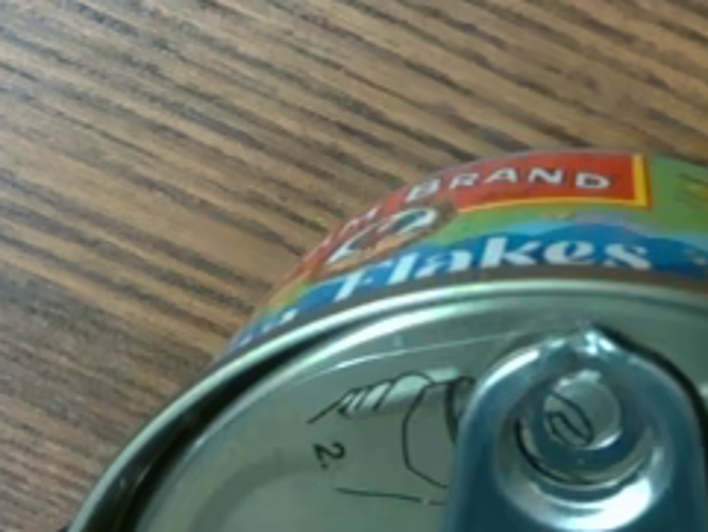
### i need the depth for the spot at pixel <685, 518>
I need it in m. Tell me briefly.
The depth of the spot at pixel <685, 518> is 0.059 m.

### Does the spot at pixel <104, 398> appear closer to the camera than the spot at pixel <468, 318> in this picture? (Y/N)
N.

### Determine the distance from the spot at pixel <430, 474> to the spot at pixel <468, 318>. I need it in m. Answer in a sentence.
The spot at pixel <430, 474> and the spot at pixel <468, 318> sit about 0.011 m from each other.

